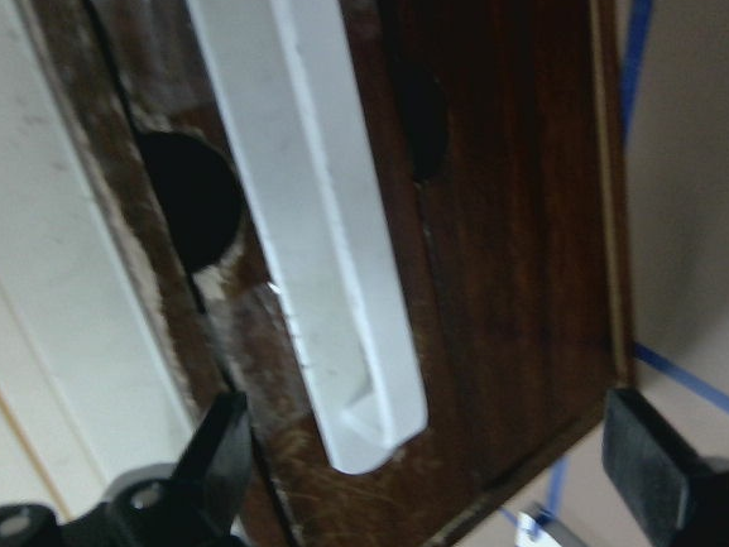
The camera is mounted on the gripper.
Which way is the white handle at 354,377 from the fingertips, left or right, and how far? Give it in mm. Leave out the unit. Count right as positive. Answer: -21
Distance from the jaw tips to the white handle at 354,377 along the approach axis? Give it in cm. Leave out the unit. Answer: 2.6
